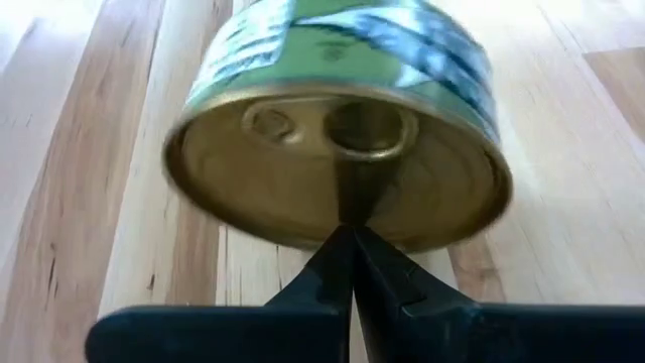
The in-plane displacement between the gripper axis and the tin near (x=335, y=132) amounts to 0.7 cm to the left and 3.7 cm up.
